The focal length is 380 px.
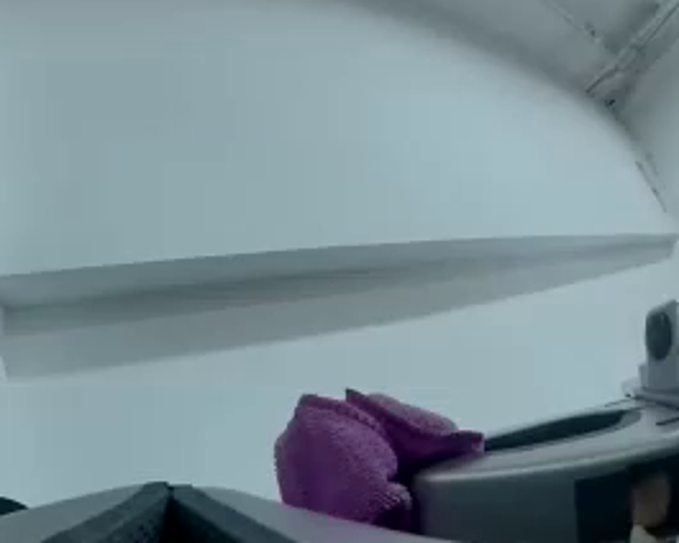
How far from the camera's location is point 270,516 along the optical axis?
0.085 m

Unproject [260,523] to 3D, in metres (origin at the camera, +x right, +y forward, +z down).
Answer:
(-0.013, 0.078, 0.057)

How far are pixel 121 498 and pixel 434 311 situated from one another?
1.147 meters

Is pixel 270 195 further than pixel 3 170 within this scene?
Yes

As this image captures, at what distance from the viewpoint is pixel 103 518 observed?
0.064 meters

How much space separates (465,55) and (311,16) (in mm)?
757

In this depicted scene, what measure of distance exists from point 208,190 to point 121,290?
27.7cm

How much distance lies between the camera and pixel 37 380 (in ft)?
1.793

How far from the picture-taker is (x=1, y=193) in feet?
1.650

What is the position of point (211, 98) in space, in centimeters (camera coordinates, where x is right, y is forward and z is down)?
(-27.1, 84.3, -41.5)

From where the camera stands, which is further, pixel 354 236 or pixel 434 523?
pixel 354 236

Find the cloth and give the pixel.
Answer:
(365, 446)

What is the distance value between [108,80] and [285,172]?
45.8 centimetres

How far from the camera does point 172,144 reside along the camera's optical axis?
74.5 cm

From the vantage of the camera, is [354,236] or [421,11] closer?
[354,236]

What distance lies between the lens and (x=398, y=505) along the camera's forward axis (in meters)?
0.133

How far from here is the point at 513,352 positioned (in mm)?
1334

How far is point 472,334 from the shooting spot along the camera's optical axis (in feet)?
4.066
